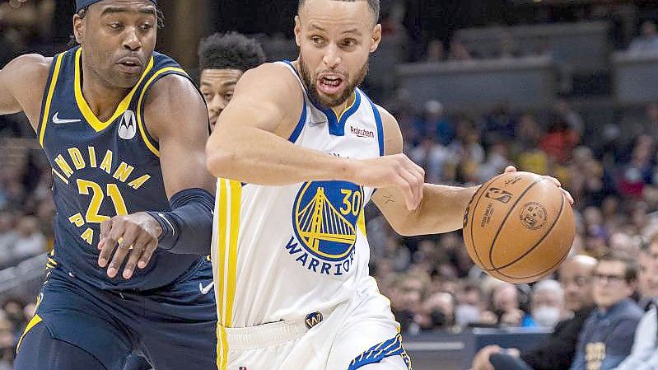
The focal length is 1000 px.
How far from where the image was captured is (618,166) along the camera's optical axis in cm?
1565

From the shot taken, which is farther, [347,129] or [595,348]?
[595,348]

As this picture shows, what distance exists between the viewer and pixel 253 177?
3203mm

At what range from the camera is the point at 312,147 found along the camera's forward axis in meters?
3.61

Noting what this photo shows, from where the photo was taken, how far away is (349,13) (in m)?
3.52

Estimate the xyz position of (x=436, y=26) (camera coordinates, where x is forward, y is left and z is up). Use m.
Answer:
(21.86, -2.34, 3.46)

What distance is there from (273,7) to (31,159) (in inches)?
304

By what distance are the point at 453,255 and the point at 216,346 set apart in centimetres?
955

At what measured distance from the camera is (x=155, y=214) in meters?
3.40

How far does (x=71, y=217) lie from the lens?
402cm

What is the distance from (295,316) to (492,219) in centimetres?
80

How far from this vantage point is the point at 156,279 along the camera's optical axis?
13.2ft

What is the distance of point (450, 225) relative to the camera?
13.4 feet

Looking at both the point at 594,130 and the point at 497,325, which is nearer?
the point at 497,325

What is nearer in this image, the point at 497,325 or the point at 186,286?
the point at 186,286

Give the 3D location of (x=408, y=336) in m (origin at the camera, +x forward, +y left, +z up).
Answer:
(8.23, -0.66, -1.25)

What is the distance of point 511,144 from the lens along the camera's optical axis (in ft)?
53.8

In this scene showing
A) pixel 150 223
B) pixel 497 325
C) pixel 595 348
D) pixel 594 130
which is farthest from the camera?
pixel 594 130

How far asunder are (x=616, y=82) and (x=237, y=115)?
16.3 metres

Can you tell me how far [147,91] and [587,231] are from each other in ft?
32.2

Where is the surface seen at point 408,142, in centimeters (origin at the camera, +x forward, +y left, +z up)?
(1680, -133, 72)

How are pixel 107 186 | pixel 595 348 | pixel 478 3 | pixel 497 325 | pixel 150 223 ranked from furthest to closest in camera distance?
pixel 478 3
pixel 497 325
pixel 595 348
pixel 107 186
pixel 150 223

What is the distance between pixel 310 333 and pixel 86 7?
156 centimetres
